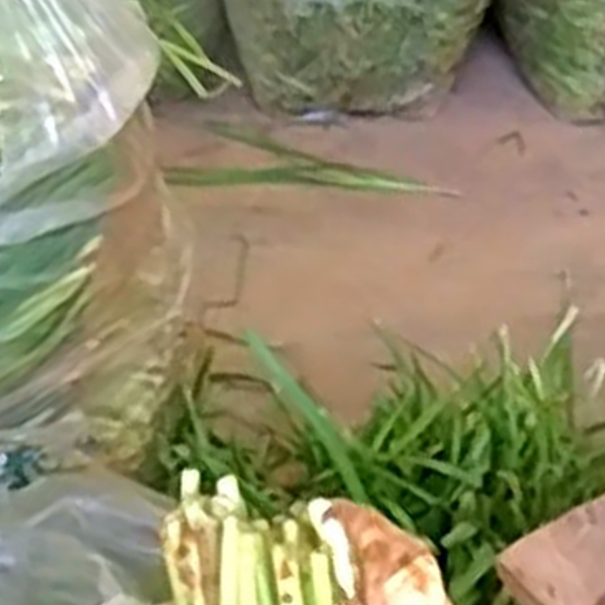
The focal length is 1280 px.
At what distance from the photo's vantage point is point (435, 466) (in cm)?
85.2

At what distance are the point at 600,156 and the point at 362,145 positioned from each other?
27.7cm

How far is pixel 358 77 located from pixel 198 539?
4.001 ft

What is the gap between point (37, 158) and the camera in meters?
0.619

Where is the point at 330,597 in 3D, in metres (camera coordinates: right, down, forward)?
(0.006, 0.061, 0.276)

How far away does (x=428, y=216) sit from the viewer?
54.07 inches

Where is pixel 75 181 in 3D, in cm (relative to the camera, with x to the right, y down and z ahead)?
(-11.3, -6.1, 64.6)

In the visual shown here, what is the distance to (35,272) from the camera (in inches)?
26.01

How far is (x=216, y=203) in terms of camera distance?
4.499 feet

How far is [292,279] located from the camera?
4.203 feet

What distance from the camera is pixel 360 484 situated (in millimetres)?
840

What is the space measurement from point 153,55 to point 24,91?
0.380 ft

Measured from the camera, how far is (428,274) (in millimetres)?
1290

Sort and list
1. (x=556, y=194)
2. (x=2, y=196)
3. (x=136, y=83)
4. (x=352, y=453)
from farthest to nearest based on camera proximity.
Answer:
(x=556, y=194)
(x=352, y=453)
(x=136, y=83)
(x=2, y=196)

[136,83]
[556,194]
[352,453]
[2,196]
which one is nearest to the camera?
[2,196]

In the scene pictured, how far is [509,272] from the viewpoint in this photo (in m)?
1.290

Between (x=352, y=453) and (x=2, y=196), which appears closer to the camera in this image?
(x=2, y=196)

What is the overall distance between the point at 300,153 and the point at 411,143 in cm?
13.2

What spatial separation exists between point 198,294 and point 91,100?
1.902ft

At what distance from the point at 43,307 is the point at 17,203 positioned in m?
0.070

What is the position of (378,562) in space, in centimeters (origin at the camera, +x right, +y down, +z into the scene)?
(1.7, 5.5, 28.2)
